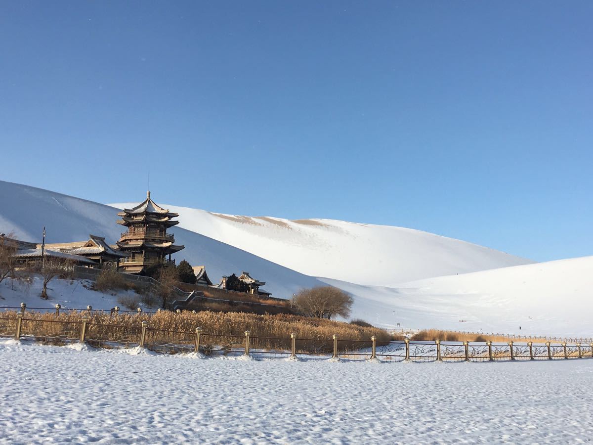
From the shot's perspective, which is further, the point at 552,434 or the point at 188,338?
the point at 188,338

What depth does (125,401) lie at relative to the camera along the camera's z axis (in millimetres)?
8836

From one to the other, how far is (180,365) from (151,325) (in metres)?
8.02

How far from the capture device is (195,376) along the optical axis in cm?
1302

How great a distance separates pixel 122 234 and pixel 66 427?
183 feet

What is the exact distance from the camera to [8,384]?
9.49m

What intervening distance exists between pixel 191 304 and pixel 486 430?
3257 centimetres

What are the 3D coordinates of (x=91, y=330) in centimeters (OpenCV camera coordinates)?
(-805, 422, 1939)

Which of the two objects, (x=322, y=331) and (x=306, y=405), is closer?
(x=306, y=405)

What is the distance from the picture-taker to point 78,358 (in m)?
14.8

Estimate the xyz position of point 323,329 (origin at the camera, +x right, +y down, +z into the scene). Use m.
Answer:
(1.69, 6.60, 30.47)

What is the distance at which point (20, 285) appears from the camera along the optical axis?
32.0 metres

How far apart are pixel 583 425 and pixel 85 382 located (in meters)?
10.2

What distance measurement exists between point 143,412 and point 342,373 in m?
9.70

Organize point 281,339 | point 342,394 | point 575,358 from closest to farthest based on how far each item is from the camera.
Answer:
point 342,394
point 281,339
point 575,358

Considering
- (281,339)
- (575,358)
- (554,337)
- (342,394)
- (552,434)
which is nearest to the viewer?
(552,434)

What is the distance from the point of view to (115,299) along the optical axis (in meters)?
35.3

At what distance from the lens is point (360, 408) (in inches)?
394

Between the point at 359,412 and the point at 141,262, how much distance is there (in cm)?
4901

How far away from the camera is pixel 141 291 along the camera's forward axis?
38844 millimetres

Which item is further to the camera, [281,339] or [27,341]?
[281,339]

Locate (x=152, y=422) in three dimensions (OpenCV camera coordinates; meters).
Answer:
(-2.19, 3.04, 7.52)

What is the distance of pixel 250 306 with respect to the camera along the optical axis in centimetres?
4394
